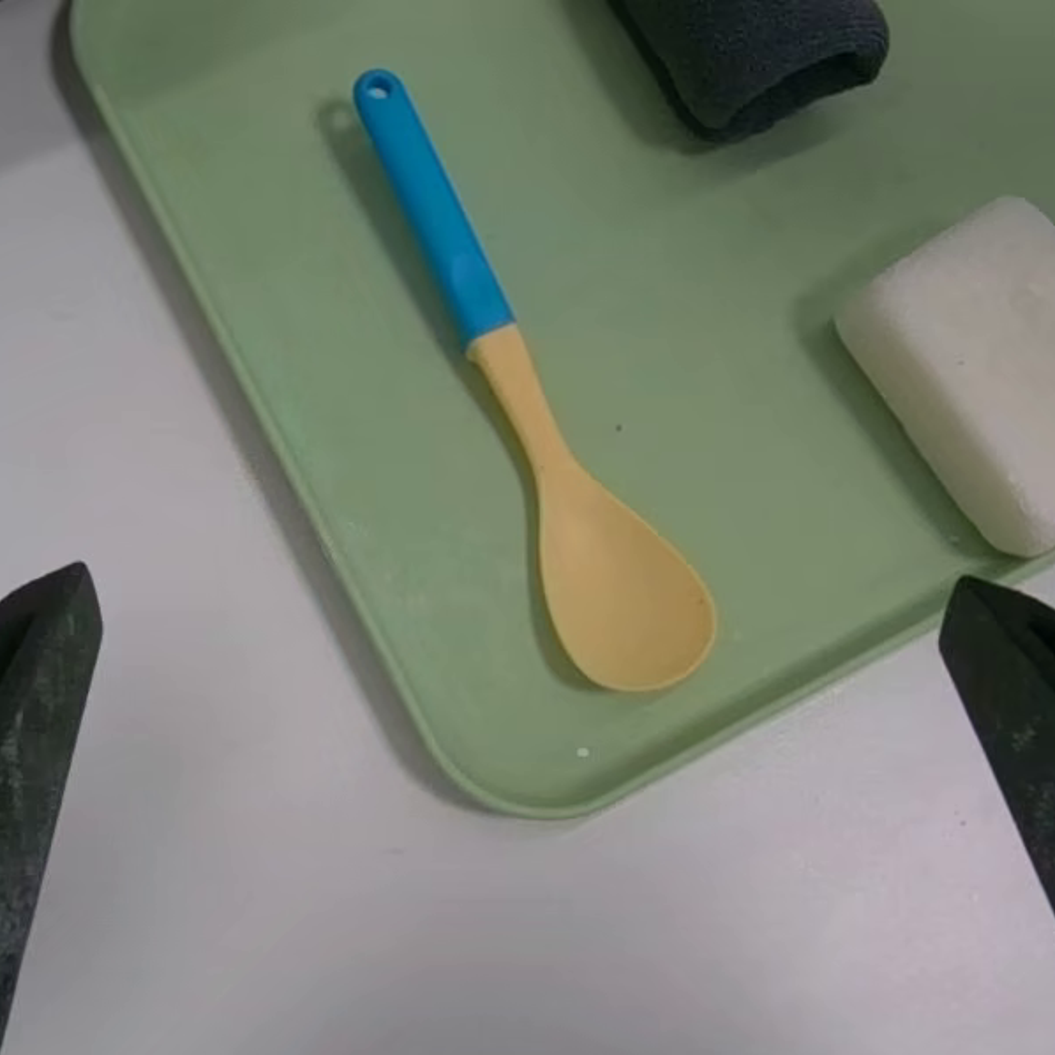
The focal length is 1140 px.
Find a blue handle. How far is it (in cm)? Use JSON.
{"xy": [381, 99], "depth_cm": 29.8}
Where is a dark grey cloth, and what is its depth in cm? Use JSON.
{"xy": [750, 55], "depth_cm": 28.9}
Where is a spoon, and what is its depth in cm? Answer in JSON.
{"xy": [623, 593], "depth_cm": 29.6}
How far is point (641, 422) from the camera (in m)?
0.311
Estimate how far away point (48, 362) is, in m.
0.299
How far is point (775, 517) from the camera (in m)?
0.311
